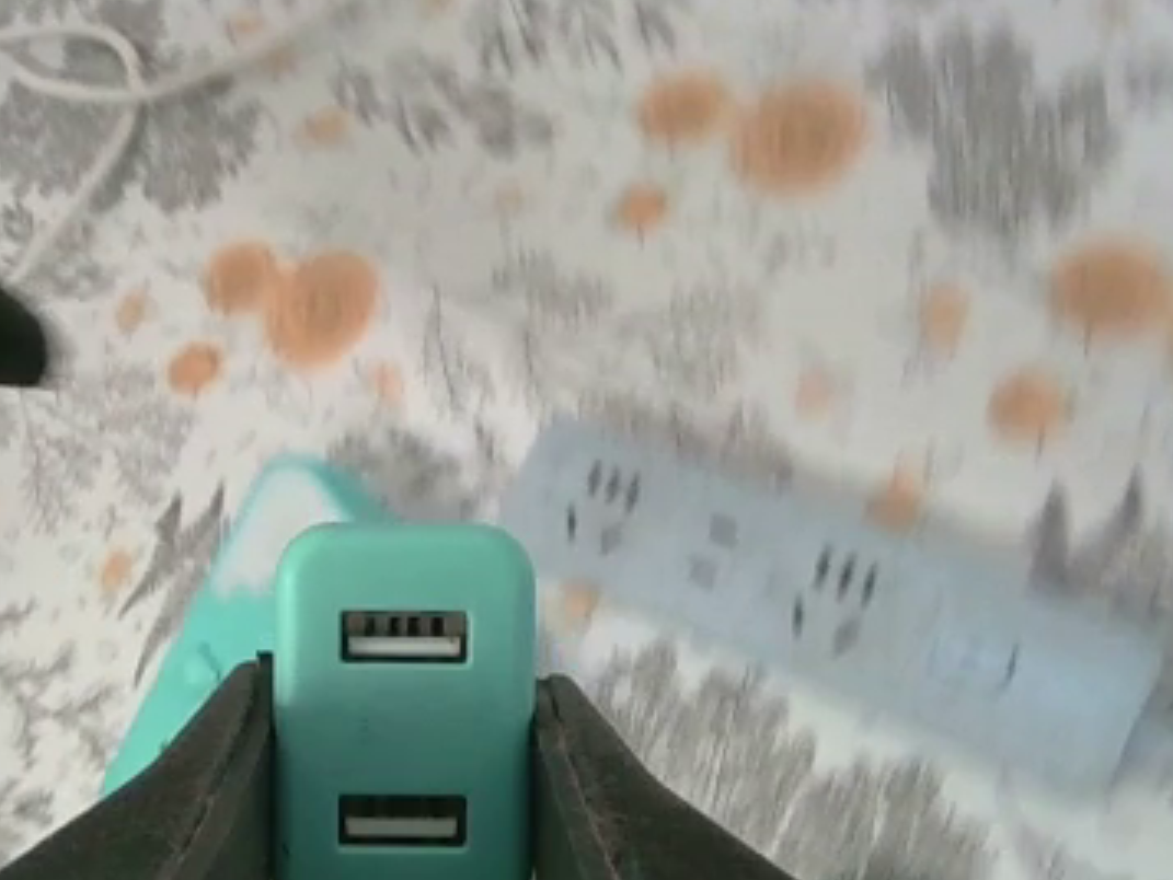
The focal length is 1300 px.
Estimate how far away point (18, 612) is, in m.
0.490
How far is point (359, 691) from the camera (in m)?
0.126
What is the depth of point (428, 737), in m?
0.126
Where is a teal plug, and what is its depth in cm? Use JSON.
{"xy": [402, 724], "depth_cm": 12.6}
